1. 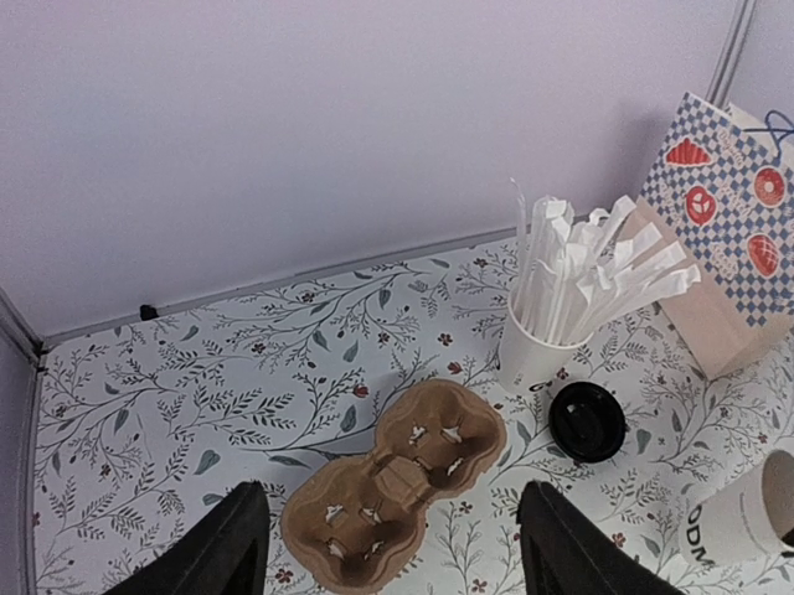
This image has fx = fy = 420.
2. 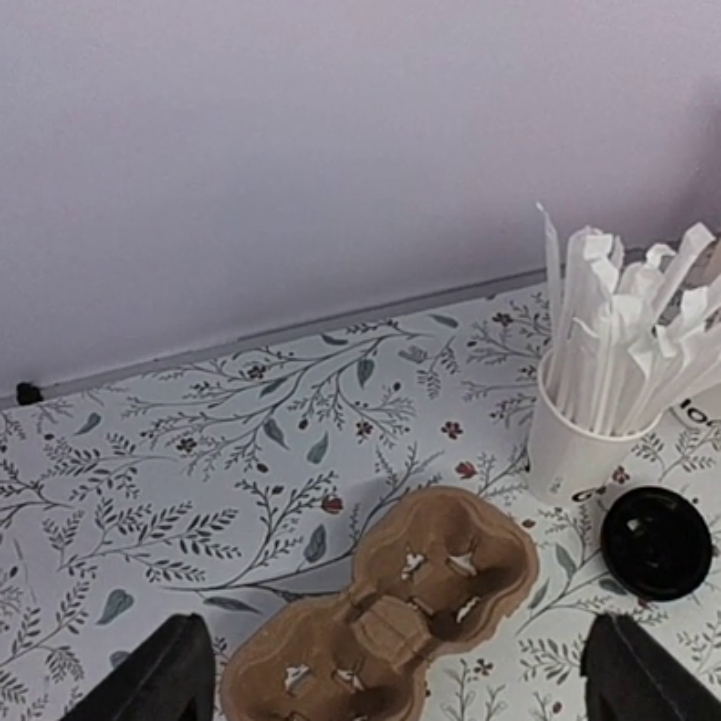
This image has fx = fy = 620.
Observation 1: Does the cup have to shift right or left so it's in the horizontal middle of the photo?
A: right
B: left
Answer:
B: left
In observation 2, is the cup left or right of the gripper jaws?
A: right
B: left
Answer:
A: right
